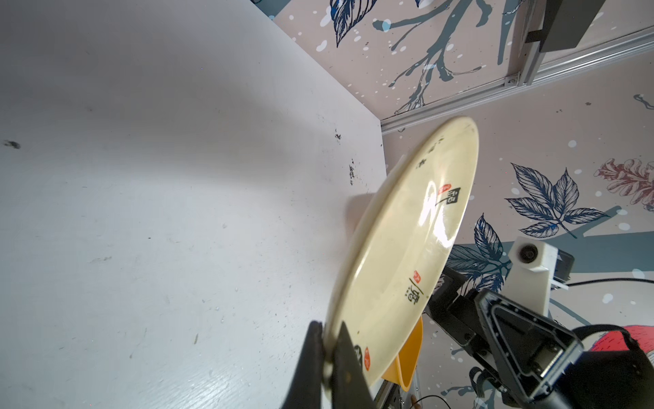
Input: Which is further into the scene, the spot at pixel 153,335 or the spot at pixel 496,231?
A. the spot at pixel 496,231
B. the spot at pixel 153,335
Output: A.
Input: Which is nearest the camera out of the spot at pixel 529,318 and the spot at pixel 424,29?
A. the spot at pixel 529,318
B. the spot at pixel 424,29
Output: A.
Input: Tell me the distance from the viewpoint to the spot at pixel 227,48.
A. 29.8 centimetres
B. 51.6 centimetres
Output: A.
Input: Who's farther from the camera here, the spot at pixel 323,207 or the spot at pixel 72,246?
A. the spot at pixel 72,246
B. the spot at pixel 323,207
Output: B.
